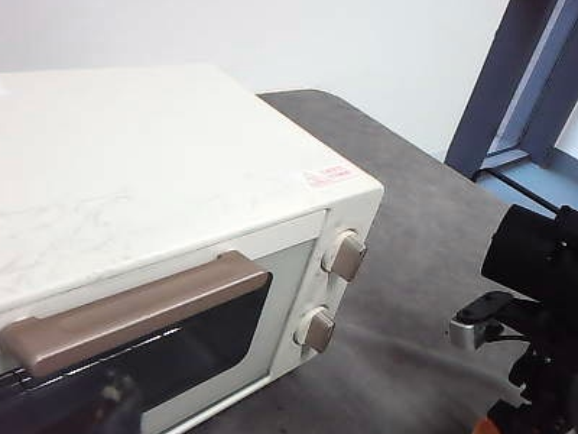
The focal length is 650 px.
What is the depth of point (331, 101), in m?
1.17
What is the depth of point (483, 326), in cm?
47.8
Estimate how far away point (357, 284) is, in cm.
73.0
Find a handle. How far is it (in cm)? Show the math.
Location: (132, 311)
Opposite edges: (6, 357), (266, 270)
Span in pixels = √((266 − 6)² + (357 − 270)²) = 274 px
Real span ≈ 13.4 cm
Distance = focal length × real span / span in pixels = 650 × 13.4 / 274 = 31.8 cm
